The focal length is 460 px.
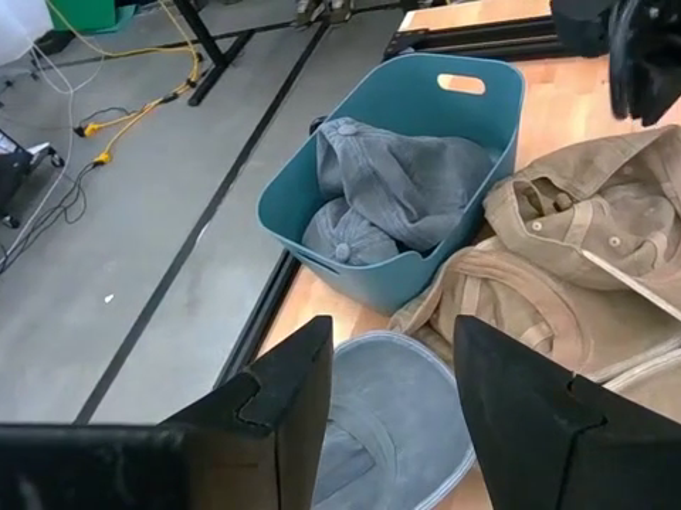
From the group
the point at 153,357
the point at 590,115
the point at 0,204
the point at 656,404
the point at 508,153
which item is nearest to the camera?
the point at 656,404

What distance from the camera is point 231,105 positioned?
9.189ft

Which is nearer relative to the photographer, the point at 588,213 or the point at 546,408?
the point at 546,408

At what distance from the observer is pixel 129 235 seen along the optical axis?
2382mm

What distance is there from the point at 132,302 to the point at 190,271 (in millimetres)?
300

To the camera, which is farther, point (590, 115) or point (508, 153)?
point (590, 115)

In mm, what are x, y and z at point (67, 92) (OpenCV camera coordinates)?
(-2348, -1396, 3993)

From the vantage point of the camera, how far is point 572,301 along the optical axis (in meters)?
0.386

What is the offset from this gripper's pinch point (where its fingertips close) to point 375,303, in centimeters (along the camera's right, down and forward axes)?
(2.1, 2.8, 34.4)

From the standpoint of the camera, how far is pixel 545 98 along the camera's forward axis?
0.576 m

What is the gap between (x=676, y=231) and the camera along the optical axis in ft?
1.291

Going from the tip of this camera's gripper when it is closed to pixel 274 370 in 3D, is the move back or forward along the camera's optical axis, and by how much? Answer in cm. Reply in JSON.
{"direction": "back", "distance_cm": 3.3}

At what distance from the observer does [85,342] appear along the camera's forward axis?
2.011 meters

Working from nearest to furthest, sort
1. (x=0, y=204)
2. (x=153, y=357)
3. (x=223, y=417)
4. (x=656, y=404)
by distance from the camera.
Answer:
(x=223, y=417) → (x=656, y=404) → (x=153, y=357) → (x=0, y=204)

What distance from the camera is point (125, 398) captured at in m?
1.733

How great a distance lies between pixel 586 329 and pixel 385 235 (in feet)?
0.612

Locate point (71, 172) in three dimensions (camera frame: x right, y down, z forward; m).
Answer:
(-1.773, -0.547, 3.064)

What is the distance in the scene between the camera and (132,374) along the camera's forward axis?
1.794 metres

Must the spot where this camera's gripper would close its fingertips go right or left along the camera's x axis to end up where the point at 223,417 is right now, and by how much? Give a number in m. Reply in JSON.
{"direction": "left", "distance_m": 0.029}

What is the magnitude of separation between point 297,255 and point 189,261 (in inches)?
69.35

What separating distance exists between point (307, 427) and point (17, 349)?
101.86 inches

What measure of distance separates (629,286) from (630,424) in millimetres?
348

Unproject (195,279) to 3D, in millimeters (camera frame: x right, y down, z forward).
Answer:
(-626, 108, 1995)

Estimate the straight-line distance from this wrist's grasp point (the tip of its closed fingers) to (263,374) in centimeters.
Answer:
4.3

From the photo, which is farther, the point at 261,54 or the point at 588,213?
the point at 261,54

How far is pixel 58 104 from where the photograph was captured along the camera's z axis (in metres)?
3.895

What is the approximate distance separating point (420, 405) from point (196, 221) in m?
2.054
